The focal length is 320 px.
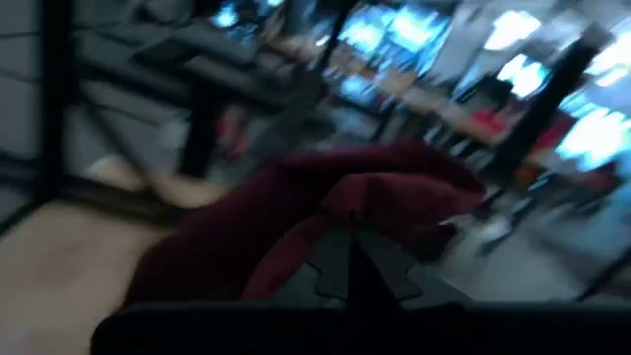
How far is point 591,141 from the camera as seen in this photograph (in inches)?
114.48

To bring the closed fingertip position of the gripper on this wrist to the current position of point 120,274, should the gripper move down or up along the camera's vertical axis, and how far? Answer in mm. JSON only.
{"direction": "down", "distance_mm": 131}

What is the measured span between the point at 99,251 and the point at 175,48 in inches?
27.10

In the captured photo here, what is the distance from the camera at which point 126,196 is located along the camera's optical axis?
0.61 m

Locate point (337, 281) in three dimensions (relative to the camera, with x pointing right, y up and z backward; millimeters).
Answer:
(4, -21, -65)

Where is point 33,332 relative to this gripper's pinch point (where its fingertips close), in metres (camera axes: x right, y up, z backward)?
(-0.355, -0.169, -0.275)

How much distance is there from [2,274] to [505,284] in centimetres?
270.7

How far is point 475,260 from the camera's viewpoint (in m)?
2.48

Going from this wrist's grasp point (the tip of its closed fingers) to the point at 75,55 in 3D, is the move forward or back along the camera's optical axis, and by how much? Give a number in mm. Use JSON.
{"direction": "forward", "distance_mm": 357}

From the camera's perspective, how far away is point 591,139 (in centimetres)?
290.5

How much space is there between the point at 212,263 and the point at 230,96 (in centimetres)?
81.5

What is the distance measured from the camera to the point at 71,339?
1.290 ft

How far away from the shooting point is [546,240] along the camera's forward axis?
10.777 feet

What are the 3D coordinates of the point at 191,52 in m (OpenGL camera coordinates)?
(-0.383, 0.386, -0.974)

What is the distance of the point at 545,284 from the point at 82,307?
3.12 m

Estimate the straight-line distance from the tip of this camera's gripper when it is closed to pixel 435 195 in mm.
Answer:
43

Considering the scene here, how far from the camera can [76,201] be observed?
574 millimetres

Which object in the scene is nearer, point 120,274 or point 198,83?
point 120,274

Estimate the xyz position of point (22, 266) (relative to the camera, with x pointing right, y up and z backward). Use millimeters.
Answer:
(-413, -124, -443)

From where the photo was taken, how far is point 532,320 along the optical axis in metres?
0.03

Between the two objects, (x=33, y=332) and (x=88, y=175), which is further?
(x=88, y=175)

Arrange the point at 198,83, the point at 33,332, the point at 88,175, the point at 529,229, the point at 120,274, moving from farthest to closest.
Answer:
the point at 529,229 → the point at 198,83 → the point at 88,175 → the point at 120,274 → the point at 33,332

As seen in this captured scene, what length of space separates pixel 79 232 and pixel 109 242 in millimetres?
50

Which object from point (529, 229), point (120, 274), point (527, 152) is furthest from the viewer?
point (529, 229)

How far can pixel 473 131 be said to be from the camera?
242.9 centimetres

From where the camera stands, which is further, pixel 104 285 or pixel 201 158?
pixel 201 158

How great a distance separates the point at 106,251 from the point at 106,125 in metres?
0.21
